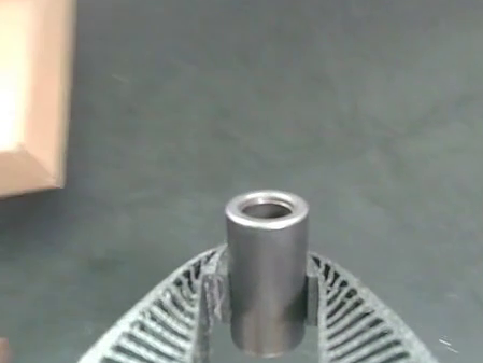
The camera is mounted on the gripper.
Q1. Can the hand, opened 0.05 meters, get around the upright dark sleeve? Write 1 for yes and 0 for no.
A1. 1

Q2. Determine the length of the upright dark sleeve.
A2. 0.041 meters

Q3. What is the distance between the camera and the upright dark sleeve?
A3. 0.110 meters

